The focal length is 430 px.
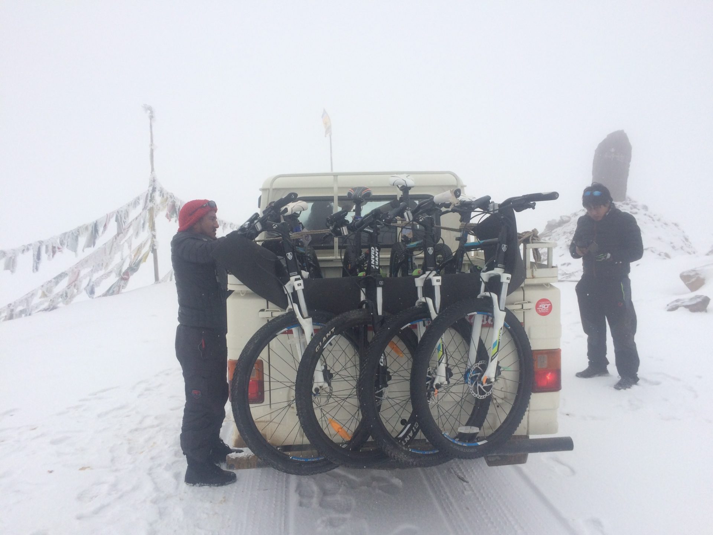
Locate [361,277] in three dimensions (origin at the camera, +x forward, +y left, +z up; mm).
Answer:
(2521, -27, -58)

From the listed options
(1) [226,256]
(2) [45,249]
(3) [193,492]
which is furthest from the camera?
(2) [45,249]

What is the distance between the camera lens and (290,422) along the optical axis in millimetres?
2648

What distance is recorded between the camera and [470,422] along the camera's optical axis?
2.56 metres

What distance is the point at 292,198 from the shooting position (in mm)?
2520

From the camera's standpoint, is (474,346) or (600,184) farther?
(600,184)

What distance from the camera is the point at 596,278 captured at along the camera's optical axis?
15.5 feet

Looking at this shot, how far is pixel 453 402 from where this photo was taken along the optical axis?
2.64 meters

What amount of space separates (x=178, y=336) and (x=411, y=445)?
1741mm

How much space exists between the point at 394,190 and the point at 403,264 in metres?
1.82

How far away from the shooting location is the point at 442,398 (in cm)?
262

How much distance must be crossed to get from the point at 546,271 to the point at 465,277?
1.67ft

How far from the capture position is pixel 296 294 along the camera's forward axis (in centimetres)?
246

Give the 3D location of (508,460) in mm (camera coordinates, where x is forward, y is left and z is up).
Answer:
(2656, -949, -1203)

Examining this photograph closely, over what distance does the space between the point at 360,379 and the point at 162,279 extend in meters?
14.5

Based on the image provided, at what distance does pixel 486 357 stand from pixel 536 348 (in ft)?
1.21

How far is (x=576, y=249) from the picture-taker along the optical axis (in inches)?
183

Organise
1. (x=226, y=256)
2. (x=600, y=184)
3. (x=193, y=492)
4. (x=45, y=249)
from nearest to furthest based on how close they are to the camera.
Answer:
1. (x=226, y=256)
2. (x=193, y=492)
3. (x=600, y=184)
4. (x=45, y=249)

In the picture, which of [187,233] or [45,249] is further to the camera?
[45,249]

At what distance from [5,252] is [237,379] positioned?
375 inches

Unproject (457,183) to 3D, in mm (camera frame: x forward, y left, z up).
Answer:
(4703, -1115, 923)

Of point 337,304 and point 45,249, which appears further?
point 45,249

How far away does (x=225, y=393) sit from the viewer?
312 cm
